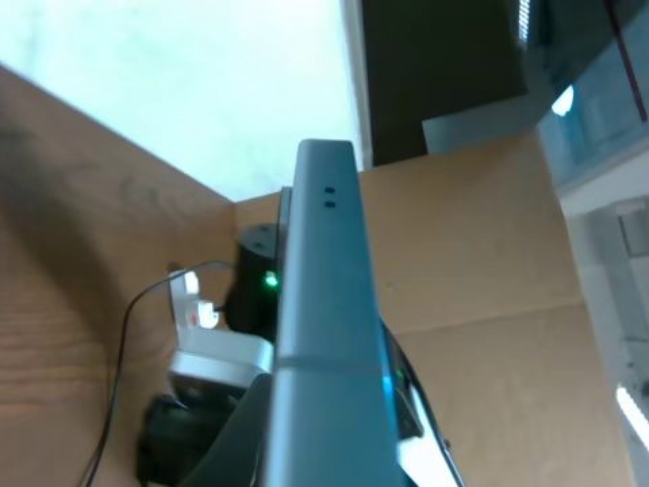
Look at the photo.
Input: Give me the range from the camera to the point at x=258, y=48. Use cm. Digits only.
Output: 51.4
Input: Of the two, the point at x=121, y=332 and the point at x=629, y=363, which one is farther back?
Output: point at x=629, y=363
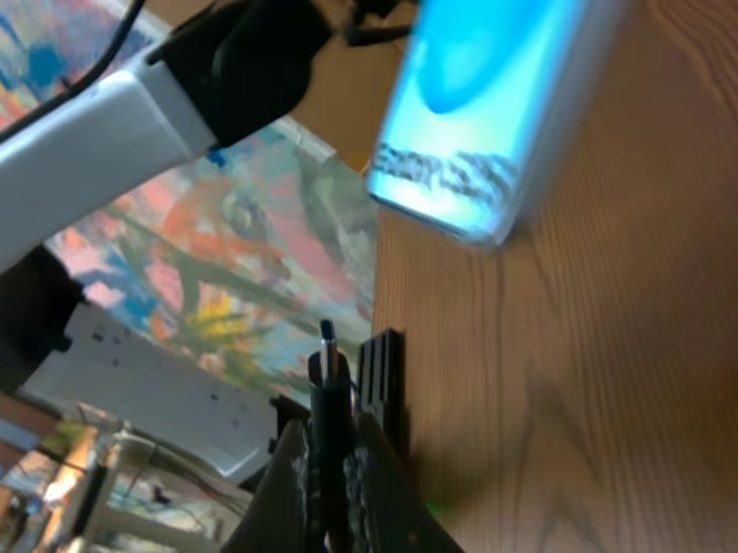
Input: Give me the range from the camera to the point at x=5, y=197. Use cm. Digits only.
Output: 24.0
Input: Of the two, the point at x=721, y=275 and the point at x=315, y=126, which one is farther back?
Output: point at x=315, y=126
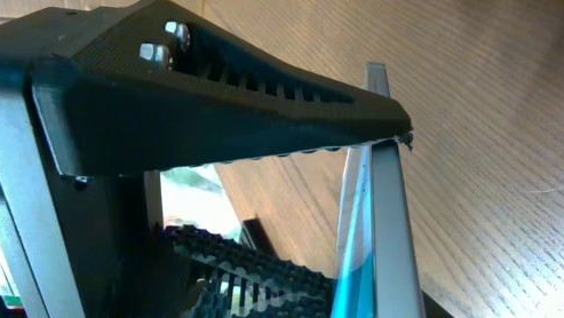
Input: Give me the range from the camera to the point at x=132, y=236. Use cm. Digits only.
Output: 13.2
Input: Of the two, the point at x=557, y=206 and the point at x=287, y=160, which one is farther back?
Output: point at x=287, y=160
